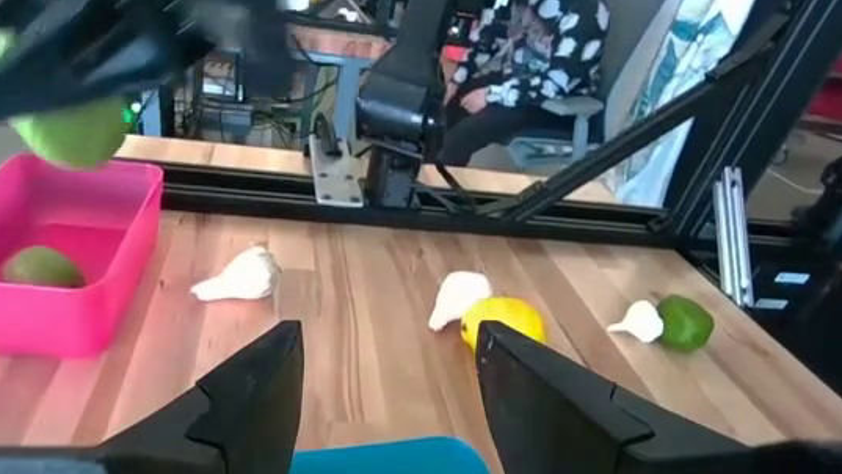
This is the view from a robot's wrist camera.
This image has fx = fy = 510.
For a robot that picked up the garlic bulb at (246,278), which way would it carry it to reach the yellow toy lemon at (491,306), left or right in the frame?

Right.

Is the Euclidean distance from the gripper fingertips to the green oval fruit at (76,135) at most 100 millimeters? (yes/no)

No.

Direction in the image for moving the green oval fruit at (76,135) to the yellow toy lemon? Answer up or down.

Down.

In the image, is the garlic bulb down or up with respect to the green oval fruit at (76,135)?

Down.

